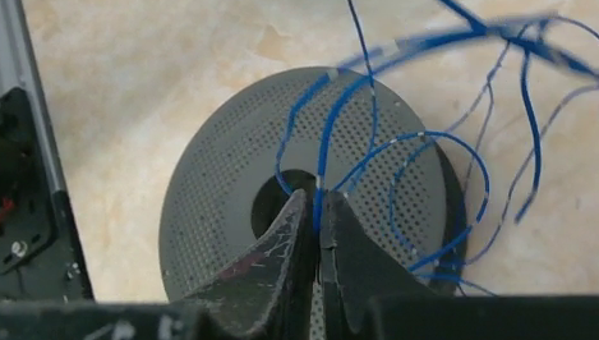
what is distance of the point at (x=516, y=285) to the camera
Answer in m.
0.341 meters.
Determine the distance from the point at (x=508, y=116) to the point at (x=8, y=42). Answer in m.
0.578 meters.
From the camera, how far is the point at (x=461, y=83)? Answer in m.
0.394 meters.
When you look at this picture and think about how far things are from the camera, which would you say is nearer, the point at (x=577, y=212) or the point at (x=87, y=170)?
The point at (x=577, y=212).
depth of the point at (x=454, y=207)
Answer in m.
0.327 meters.
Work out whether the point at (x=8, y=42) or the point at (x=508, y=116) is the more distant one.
The point at (x=8, y=42).
